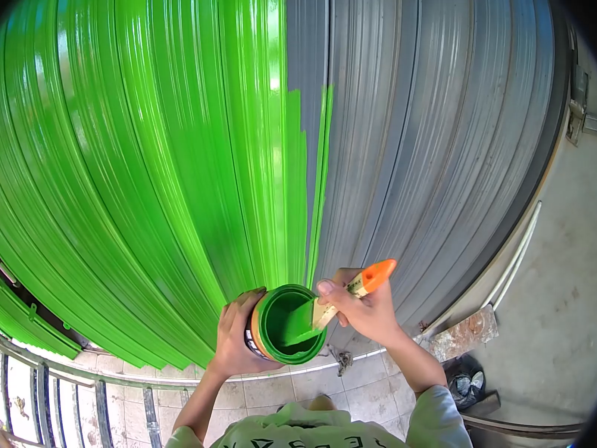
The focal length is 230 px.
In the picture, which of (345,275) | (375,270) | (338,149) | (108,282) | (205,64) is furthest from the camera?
(108,282)

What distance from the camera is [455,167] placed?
1.581ft

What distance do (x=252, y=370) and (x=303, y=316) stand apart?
0.401 feet

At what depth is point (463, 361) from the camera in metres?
1.097

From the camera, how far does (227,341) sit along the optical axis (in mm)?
274

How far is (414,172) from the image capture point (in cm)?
45.8

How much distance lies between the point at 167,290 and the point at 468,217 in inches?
37.74

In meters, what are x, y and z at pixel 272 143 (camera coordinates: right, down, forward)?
(-0.039, -0.123, 0.337)

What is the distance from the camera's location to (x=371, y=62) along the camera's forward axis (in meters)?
0.277

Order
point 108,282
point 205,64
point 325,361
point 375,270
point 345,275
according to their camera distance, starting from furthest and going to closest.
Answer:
point 325,361
point 108,282
point 205,64
point 345,275
point 375,270

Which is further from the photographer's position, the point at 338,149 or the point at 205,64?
the point at 338,149

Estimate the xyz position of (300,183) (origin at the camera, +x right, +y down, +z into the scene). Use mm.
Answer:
(4, -72, 410)

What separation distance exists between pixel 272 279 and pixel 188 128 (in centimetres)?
42.8

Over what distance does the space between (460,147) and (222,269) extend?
659mm

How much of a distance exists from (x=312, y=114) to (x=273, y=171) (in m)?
0.116

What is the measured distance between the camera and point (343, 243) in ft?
1.798

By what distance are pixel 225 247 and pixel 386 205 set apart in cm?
39.8

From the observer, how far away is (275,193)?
399 mm

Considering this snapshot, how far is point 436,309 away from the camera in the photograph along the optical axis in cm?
118.3

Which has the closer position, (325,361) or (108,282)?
(108,282)

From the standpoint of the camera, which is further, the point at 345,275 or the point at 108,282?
the point at 108,282

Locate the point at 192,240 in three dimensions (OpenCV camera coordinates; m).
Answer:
(-0.256, 0.039, 0.514)

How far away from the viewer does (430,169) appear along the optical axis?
435 mm
